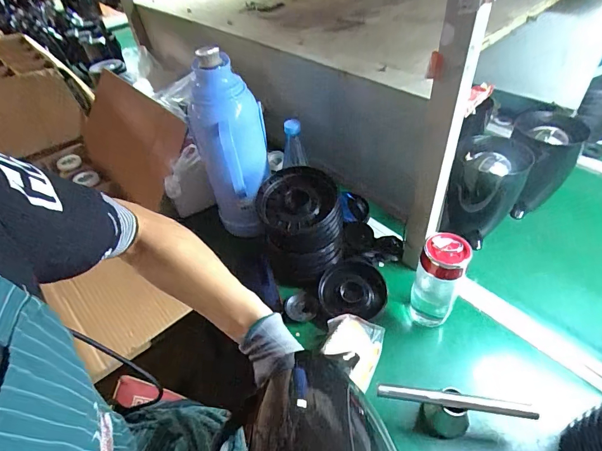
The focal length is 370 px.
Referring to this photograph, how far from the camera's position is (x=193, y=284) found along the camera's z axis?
1.373ft

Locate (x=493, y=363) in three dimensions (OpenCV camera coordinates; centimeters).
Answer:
(31.0, 22.3, 59.0)

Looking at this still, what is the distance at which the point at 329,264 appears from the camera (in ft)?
2.269

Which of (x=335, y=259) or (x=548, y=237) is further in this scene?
(x=548, y=237)

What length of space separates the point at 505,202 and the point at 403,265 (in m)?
0.231

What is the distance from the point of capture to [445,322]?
0.628 metres

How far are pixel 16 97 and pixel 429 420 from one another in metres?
1.274

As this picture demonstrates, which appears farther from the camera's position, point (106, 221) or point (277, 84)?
point (277, 84)

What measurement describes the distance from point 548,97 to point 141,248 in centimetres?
106.3

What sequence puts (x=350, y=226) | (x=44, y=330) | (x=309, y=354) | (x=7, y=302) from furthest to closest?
(x=350, y=226) > (x=309, y=354) > (x=44, y=330) > (x=7, y=302)

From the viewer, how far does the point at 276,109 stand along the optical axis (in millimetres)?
899

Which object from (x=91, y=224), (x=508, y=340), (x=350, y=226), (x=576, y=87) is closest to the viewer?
(x=91, y=224)

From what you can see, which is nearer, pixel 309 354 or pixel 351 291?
pixel 309 354

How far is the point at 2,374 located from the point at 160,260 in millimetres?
218

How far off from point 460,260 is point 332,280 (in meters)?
0.246

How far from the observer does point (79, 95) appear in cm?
104.7

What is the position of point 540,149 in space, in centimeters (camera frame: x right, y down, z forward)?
(49.0, -15.5, 74.9)

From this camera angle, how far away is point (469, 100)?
0.522m

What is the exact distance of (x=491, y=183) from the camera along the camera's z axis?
26.97 inches

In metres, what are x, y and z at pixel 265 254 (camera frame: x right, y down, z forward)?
(-0.067, 0.056, 0.692)

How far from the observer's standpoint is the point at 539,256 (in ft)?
2.592

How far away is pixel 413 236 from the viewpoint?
734 millimetres

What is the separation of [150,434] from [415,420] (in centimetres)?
35.0
